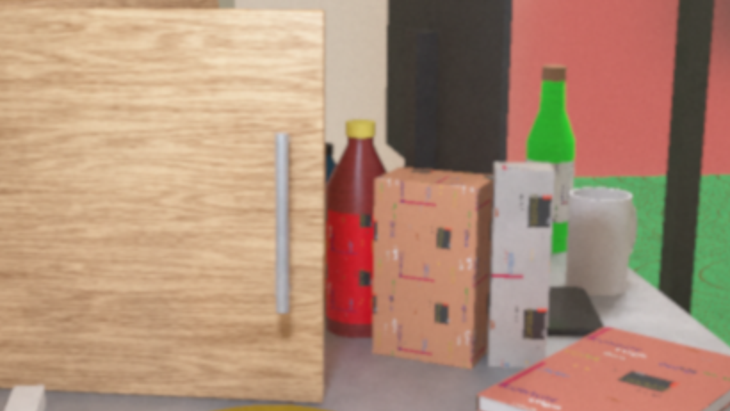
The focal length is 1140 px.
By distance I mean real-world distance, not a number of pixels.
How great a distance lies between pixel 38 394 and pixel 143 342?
95 mm

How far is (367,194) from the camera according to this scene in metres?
1.090

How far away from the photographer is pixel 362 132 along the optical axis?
109.4 cm

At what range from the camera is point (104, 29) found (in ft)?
2.958

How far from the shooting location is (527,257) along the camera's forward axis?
102.6 cm

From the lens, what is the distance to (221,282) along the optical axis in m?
0.942

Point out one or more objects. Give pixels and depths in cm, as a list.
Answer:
- monitor (458,34): 122.1 cm
- phone (570,312): 118.4 cm
- box (431,265): 103.9 cm

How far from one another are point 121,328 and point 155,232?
9.1 centimetres

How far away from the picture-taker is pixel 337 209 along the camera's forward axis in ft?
3.611

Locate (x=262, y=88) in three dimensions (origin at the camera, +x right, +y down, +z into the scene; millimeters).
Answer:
(-81, -93, 903)

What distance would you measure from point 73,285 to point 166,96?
0.182m

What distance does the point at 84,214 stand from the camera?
0.938m

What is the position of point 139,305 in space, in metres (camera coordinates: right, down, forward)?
(-0.189, 0.084, 0.953)

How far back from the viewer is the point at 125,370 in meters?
0.967

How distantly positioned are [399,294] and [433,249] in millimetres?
56
